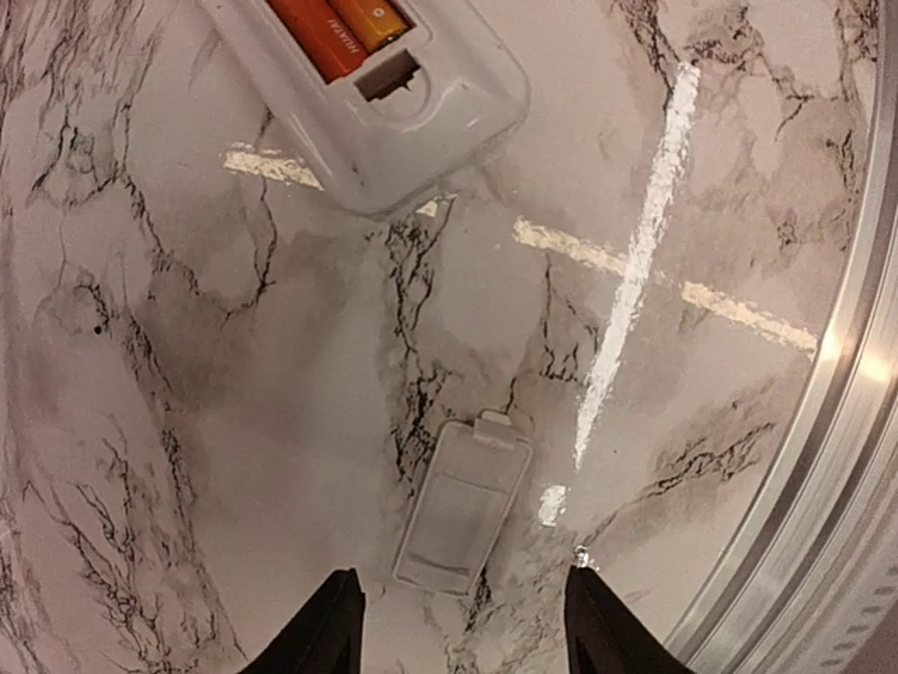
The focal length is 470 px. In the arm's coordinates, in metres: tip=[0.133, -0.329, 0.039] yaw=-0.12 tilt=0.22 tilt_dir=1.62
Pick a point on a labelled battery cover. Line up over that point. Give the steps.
Labelled battery cover: at (474, 473)
Going straight down, the gripper lands at: (467, 519)
Error right in the picture ~ 0.002 m
Error up in the picture ~ 0.014 m
Picture right, in the arm's axes = (cos(yaw), sin(yaw)) = (cos(-0.12), sin(-0.12)) = (0.993, -0.120)
Picture up, in the arm's axes = (-sin(yaw), cos(yaw)) = (0.120, 0.993)
Move = error right * picture right + error up * picture up = 0.002 * (0.993, -0.120) + 0.014 * (0.120, 0.993) = (0.004, 0.014) m
Target = tip + move = (0.133, -0.329) + (0.004, 0.014) = (0.137, -0.315) m
Length of the move = sqrt(0.004**2 + 0.014**2) = 0.015 m
Already lined up (within 0.02 m)? 0.015 < 0.02, so yes
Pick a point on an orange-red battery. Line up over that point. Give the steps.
Orange-red battery: at (313, 21)
Going straight down, the gripper lands at: (467, 519)
Error right in the picture ~ -0.029 m
Error up in the picture ~ 0.122 m
Picture right, in the arm's axes = (cos(yaw), sin(yaw)) = (cos(-0.12), sin(-0.12)) = (0.993, -0.120)
Picture up, in the arm's axes = (-sin(yaw), cos(yaw)) = (0.120, 0.993)
Move = error right * picture right + error up * picture up = -0.029 * (0.993, -0.120) + 0.122 * (0.120, 0.993) = (-0.014, 0.125) m
Target = tip + move = (0.133, -0.329) + (-0.014, 0.125) = (0.119, -0.204) m
Length of the move = sqrt((-0.014)**2 + 0.125**2) = 0.126 m
Already lined up (within 0.02 m)? 0.126 >= 0.02, so no
